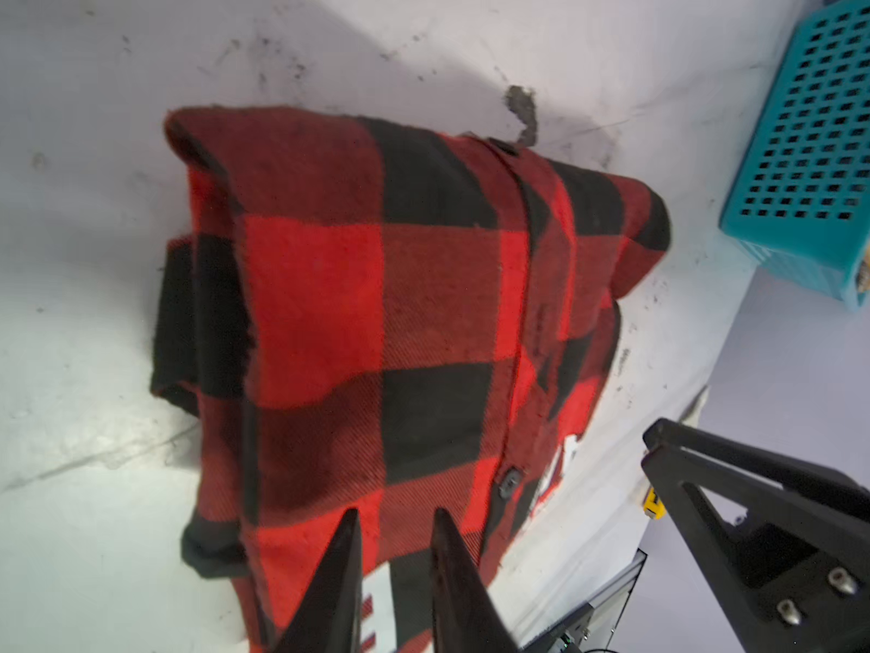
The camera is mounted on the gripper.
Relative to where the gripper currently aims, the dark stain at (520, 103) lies 0.060 metres to the right and 0.097 metres up.
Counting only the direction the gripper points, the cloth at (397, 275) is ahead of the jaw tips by 0.035 metres.
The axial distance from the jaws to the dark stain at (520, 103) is 0.141 metres.
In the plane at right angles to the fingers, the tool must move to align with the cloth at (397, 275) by 0.000 metres to the left and 0.053 metres up.
